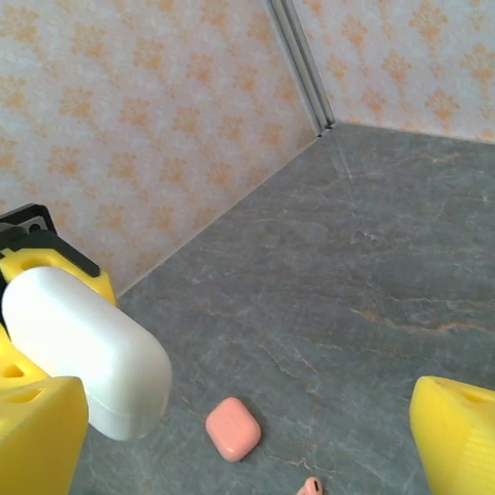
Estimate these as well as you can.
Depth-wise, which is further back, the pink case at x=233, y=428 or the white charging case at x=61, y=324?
pink case

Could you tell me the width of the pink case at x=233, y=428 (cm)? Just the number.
4.4

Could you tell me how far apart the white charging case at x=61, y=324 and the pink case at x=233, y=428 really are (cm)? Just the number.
32.0

